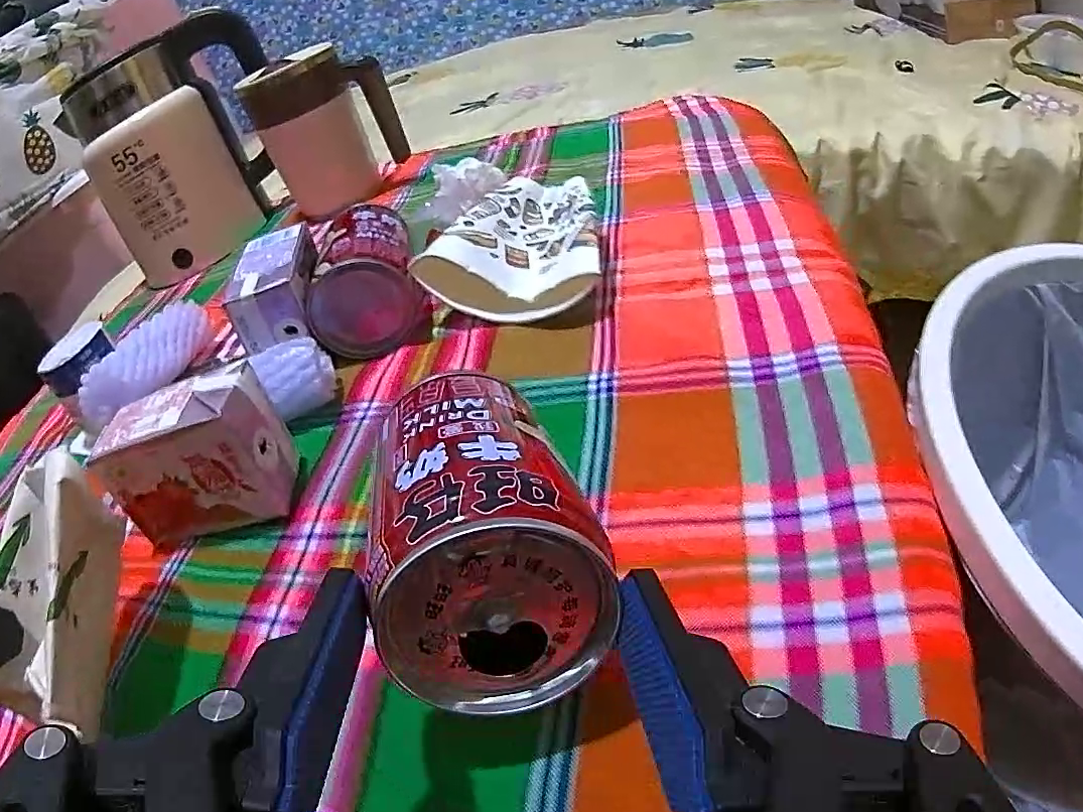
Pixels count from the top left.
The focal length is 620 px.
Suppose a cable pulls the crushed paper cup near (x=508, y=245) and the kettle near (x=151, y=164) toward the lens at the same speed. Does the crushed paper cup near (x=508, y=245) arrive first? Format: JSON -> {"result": "yes"}
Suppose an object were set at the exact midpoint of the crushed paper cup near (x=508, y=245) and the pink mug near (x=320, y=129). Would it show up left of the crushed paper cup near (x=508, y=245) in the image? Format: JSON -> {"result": "yes"}
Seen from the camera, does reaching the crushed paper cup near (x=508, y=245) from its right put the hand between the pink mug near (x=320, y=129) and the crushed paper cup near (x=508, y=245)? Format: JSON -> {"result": "no"}
